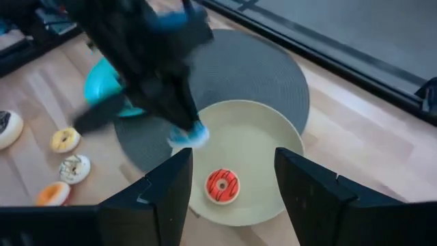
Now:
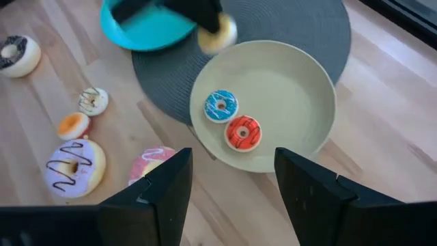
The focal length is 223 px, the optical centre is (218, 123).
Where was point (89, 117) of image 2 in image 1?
[70, 185]
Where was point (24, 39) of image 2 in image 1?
[8, 114]
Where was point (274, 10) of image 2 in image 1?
[241, 74]
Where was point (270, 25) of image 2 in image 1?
[238, 86]
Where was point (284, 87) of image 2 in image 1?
[257, 139]
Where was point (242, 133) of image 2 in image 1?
[221, 186]
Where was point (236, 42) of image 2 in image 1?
[210, 103]
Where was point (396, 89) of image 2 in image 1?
[354, 132]
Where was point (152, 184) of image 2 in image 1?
on the gripper
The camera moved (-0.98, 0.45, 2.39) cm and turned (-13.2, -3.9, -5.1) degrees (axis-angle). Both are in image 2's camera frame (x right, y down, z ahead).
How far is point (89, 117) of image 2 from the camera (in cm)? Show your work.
In image 1: (70, 185)
Lens distortion: small
Corrected for the turn = (70, 185) rotated by (13.2, 3.9, 5.1) degrees = (92, 119)
Shift in x = 92 − 89 = 3 px, too small to triangulate
Depth ≈ 36.3 cm
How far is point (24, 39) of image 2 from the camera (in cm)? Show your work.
In image 1: (8, 114)
Lens distortion: small
Corrected for the turn = (8, 114) rotated by (13.2, 3.9, 5.1) degrees = (30, 45)
Shift in x = 30 − 24 = 6 px, too small to triangulate
Depth ≈ 41.1 cm
